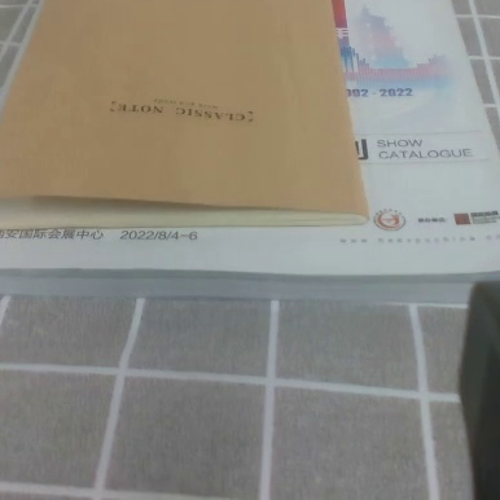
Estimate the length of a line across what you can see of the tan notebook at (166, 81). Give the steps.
Actual span ~ 14.3 cm
Edge pixels: (12, 83), (344, 80)
Apparent span = sqrt((344 - 12)**2 + (83 - 80)**2) = 332 px
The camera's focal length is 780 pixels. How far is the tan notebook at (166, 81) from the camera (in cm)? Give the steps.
Distance = focal length * actual span / apparent span = 780 * 14.3 / 332 = 33.6 cm
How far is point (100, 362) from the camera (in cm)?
26.1
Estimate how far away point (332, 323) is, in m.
0.270
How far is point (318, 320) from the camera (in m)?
0.271
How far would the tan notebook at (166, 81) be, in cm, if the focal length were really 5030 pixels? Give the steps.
Distance = focal length * actual span / apparent span = 5030 * 14.3 / 332 = 216.7 cm
